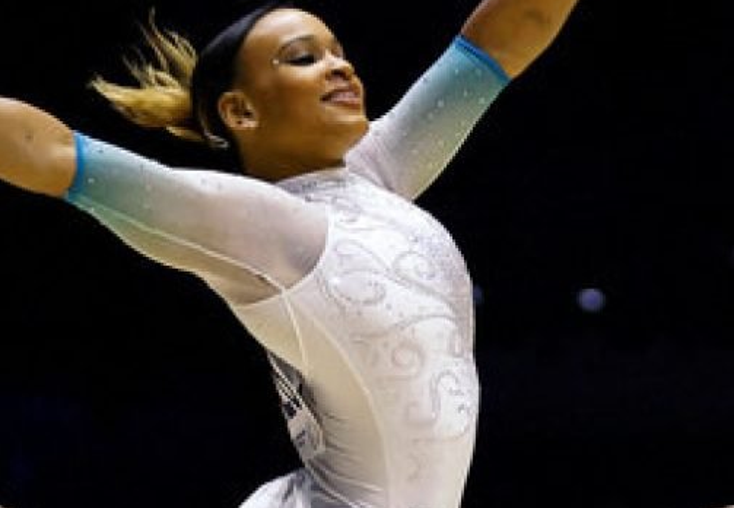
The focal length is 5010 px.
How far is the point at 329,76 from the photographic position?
8302 mm

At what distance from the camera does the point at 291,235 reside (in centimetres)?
766

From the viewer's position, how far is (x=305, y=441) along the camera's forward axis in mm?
7937

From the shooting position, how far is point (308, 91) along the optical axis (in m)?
8.25

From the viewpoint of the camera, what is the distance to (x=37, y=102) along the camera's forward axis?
15701 mm

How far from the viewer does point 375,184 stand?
27.6ft

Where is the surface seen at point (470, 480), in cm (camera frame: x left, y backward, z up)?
(-35, -1679, -76)

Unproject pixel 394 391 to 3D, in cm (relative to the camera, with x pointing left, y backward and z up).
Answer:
(-4, -770, -21)

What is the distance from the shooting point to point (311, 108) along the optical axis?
8.25 metres

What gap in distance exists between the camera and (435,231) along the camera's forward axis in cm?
812

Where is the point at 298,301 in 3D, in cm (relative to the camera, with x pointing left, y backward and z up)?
(10, -765, -7)

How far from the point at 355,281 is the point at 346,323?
8 cm

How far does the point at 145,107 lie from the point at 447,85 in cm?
53

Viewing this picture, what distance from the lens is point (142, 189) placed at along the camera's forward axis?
7440mm
